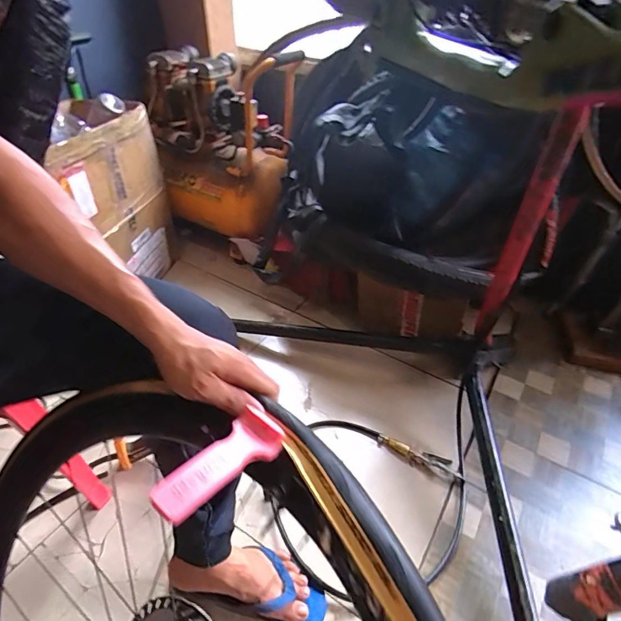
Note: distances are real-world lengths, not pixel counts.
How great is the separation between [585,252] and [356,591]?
1.132 meters

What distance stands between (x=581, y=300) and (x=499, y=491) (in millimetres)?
678

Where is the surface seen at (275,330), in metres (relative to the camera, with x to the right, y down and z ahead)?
(-0.094, 0.054, 1.137)

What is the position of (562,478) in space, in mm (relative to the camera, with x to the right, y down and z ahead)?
(536, 358, 909)

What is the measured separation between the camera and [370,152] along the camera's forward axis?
102.6 cm

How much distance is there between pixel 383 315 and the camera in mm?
1183

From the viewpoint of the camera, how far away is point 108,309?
16.29 inches

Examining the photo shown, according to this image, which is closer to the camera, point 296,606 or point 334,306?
point 296,606

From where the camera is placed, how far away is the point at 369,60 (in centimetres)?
66.1

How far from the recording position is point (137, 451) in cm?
87.5

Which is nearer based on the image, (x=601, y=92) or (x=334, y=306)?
(x=601, y=92)

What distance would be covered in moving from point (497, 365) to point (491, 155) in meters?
0.499

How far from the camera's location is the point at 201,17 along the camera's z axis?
1.366 m

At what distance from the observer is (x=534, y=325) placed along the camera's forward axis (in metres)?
1.261

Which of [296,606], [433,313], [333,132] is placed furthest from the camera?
[433,313]

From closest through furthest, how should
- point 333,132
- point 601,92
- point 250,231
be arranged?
point 601,92 → point 333,132 → point 250,231

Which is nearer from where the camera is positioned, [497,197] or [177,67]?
[497,197]

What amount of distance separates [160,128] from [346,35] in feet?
2.213

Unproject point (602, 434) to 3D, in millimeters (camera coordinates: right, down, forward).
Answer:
(682, 290, 1002)

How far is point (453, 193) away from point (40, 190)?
88.9cm

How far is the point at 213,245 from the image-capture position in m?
1.509

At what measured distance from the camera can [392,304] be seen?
111.5cm

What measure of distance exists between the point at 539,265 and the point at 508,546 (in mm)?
619
